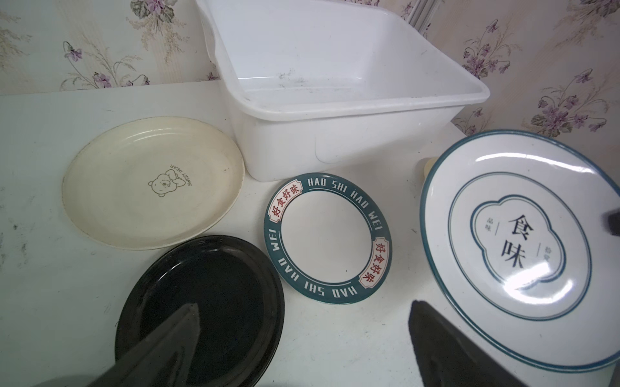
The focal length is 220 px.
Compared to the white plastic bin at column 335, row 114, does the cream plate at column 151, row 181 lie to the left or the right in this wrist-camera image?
Left.

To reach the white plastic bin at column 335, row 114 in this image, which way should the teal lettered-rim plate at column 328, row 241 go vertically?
Up.

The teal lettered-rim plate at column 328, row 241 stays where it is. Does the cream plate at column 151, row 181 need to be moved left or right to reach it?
Right.

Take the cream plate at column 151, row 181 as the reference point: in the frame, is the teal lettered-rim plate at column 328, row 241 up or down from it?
Down.

